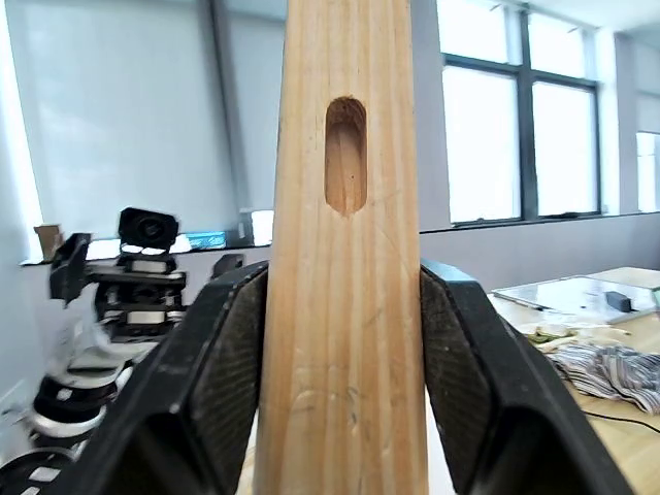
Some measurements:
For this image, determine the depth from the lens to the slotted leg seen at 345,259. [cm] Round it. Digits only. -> 8
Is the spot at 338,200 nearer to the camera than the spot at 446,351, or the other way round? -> spot at 446,351
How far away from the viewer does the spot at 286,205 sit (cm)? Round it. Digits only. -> 8
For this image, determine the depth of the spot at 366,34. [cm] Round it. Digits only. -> 10
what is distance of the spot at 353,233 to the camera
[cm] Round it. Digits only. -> 8
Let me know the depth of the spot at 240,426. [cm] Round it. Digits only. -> 7
